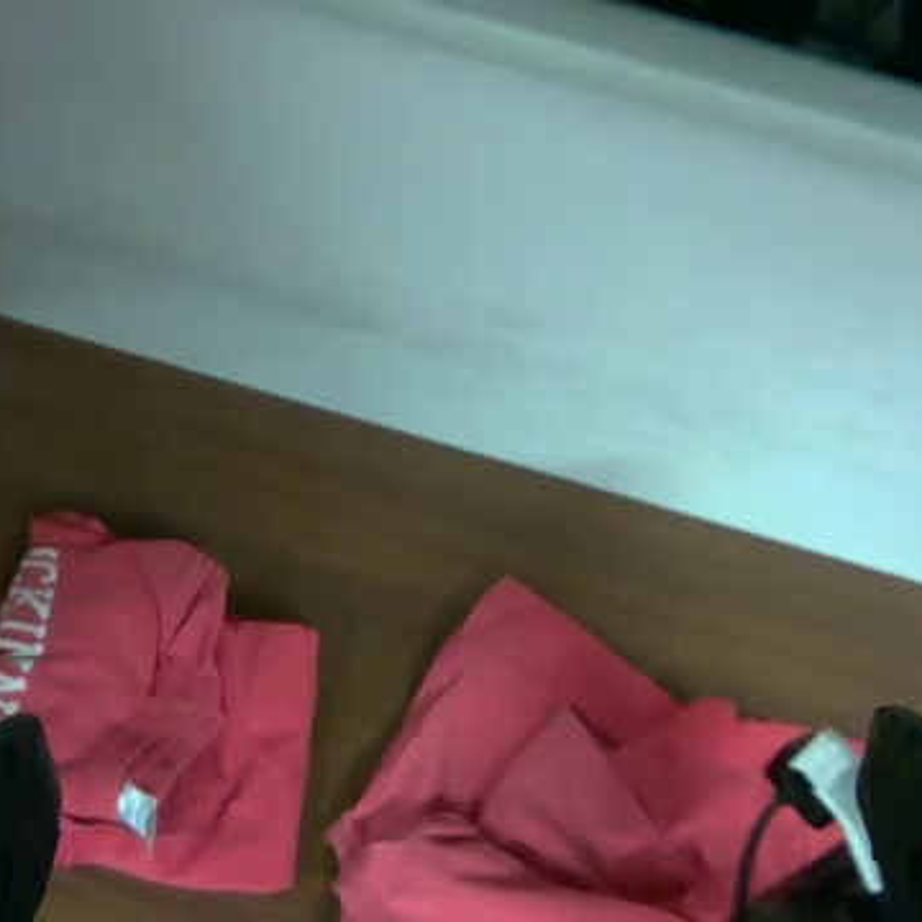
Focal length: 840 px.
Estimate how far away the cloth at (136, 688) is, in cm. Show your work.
True span ≈ 21.1 cm
Edge pixels: (104, 864), (163, 542)
Span in the image = sqrt((163 - 104)^2 + (864 - 542)^2) = 327 px
Distance from the camera = focal length * true span / span in the image = 840 * 21.1 / 327 = 54.2 cm
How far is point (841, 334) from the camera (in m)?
0.574
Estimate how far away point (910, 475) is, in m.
0.663
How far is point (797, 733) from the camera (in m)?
0.654
